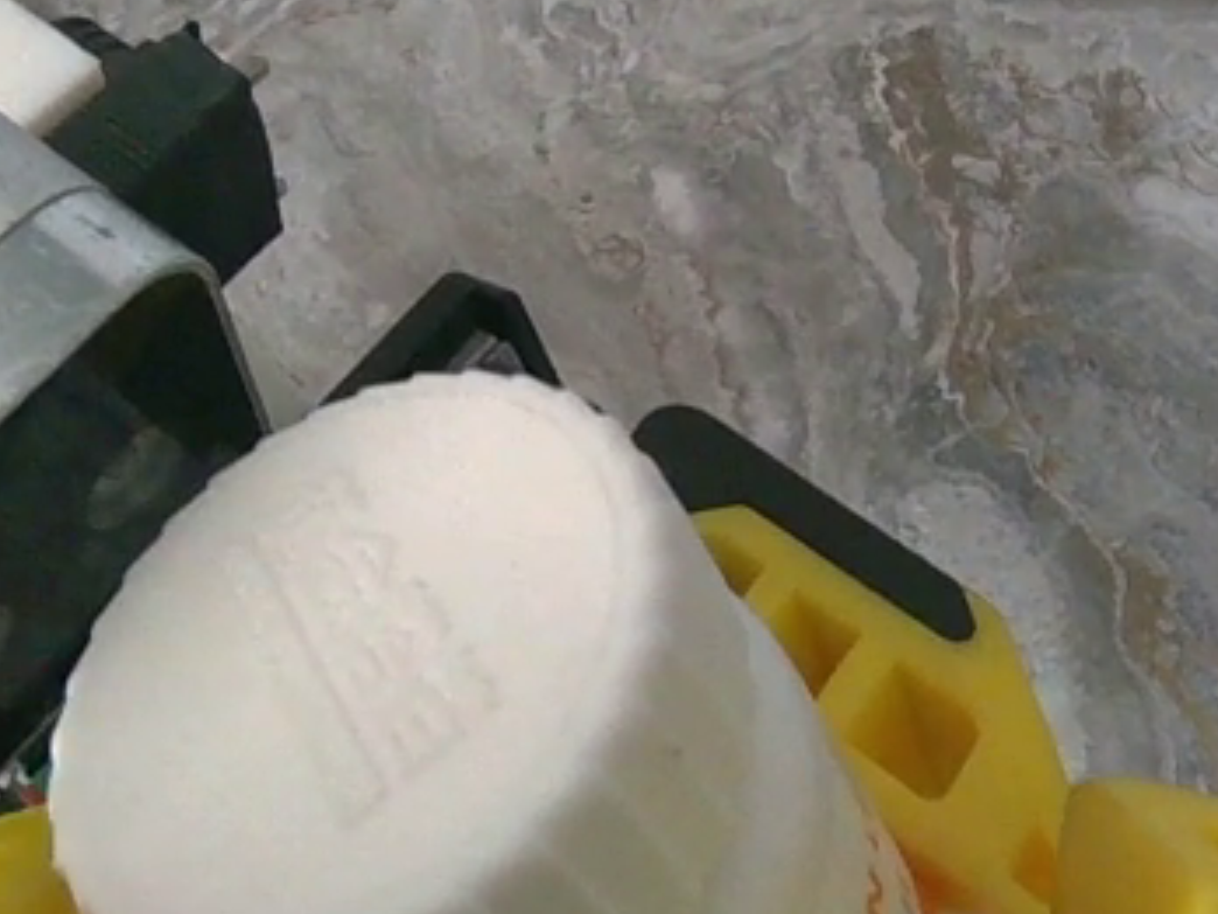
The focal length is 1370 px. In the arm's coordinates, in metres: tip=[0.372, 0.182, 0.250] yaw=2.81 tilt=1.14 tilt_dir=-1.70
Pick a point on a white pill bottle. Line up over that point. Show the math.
White pill bottle: at (453, 793)
Where the gripper would land: (601, 855)
Offset right in the image: about 0.006 m, after correcting for the viewing angle (in raw pixels, the point is left of the landing spot)
Offset up in the image: about -0.006 m, after correcting for the viewing angle (in raw pixels, the point is above the landing spot)
Image right, in the arm's axes = (cos(yaw), sin(yaw)) = (cos(2.81), sin(2.81)) = (-0.946, 0.326)
Image up, in the arm's axes = (-sin(yaw), cos(yaw)) = (-0.326, -0.946)
Move = offset right * image right + offset up * image up = 0.006 * (-0.946, 0.326) + (-0.006) * (-0.326, -0.946) = (-0.004, 0.008) m
Goal = tip + move = (0.372, 0.182) + (-0.004, 0.008) = (0.368, 0.190) m
Distance to move = sqrt((-0.004)^2 + 0.008^2) = 0.009 m
Lined up already (within 0.02 m)? 0.009 < 0.02, so yes
